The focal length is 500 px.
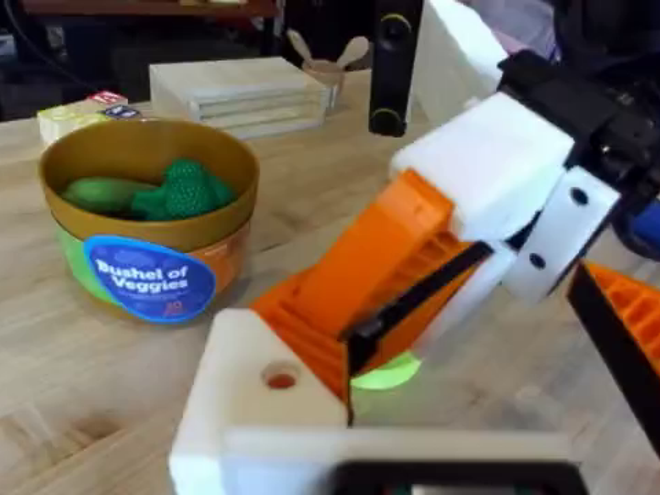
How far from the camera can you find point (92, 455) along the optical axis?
278 mm

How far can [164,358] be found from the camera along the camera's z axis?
0.337m

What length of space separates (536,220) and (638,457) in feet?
0.793

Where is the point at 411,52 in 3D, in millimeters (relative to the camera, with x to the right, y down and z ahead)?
(48, -113, 290)

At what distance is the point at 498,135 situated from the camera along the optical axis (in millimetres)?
160

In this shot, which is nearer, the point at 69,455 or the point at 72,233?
the point at 69,455

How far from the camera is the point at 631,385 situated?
5.27 inches

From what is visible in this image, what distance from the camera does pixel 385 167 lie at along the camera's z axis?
609mm

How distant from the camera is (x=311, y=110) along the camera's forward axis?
65.6 centimetres

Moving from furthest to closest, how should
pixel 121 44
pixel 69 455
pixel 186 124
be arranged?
pixel 121 44
pixel 186 124
pixel 69 455

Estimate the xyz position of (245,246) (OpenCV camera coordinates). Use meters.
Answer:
(-0.062, 0.000, 0.368)

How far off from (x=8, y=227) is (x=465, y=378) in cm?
38.2

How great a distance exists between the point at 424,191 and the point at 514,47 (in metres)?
0.769

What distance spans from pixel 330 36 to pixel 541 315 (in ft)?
6.918

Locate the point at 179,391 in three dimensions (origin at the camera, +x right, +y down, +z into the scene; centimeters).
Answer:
(-9.5, 9.1, 31.8)

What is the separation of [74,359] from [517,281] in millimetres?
275

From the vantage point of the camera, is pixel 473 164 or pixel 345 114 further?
pixel 345 114

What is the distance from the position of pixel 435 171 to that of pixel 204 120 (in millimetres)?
470

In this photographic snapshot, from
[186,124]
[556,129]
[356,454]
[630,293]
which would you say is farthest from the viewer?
[186,124]

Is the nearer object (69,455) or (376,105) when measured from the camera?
(69,455)

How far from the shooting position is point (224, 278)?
1.160ft

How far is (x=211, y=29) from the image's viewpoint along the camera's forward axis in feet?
10.442

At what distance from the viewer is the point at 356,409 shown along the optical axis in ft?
1.079
